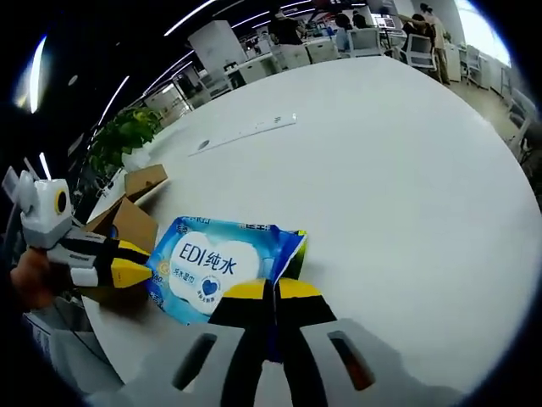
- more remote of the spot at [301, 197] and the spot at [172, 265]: The spot at [301, 197].
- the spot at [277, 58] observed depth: 208 centimetres.
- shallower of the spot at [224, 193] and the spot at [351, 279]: The spot at [351, 279].
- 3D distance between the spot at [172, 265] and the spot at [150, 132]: 64 centimetres.
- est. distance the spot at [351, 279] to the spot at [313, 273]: 3 centimetres.
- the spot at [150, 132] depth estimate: 55 centimetres.
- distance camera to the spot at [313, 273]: 15 centimetres.
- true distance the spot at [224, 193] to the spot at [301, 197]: 12 centimetres.
